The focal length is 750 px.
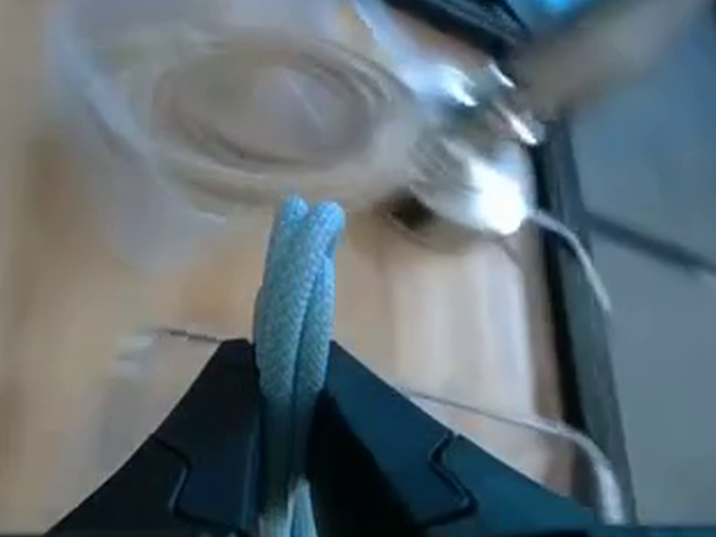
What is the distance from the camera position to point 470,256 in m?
0.515

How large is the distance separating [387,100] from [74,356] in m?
0.201

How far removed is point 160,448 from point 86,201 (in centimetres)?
31.8

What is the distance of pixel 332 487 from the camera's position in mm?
91

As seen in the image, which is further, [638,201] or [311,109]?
[638,201]

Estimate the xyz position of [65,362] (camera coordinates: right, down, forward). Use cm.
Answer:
(-13.3, 4.3, 32.7)

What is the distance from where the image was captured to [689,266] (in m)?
2.344

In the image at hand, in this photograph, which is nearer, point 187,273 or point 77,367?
point 77,367

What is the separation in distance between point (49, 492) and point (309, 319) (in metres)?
0.255

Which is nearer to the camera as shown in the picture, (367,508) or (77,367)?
(367,508)

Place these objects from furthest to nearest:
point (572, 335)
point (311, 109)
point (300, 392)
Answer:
point (572, 335), point (311, 109), point (300, 392)

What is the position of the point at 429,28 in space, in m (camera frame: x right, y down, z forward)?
(0.051, -0.179, 0.575)

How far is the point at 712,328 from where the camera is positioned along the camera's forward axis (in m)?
2.285

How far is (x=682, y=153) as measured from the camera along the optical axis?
8.444 ft

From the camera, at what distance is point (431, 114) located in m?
0.480

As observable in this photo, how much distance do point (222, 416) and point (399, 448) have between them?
19 mm

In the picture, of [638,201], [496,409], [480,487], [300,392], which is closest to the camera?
[480,487]

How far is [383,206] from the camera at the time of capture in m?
0.484

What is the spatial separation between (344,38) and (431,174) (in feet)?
0.332

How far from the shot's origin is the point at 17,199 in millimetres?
341

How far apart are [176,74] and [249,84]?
0.128ft

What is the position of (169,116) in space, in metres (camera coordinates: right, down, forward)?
(-0.085, -0.068, 0.328)

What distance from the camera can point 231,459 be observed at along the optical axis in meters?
0.070
